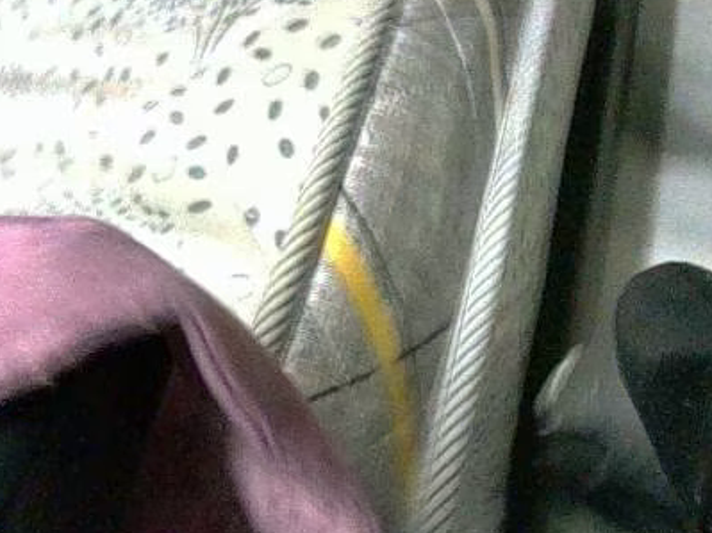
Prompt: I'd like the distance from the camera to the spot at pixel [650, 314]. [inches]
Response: 3.7

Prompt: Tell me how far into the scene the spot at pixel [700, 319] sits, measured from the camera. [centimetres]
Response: 8.3

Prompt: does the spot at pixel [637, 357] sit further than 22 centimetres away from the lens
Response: No

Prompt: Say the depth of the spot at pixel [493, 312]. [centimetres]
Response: 18.6

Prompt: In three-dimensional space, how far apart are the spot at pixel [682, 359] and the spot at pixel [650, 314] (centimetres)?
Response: 1.3

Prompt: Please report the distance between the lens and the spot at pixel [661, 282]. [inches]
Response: 3.8

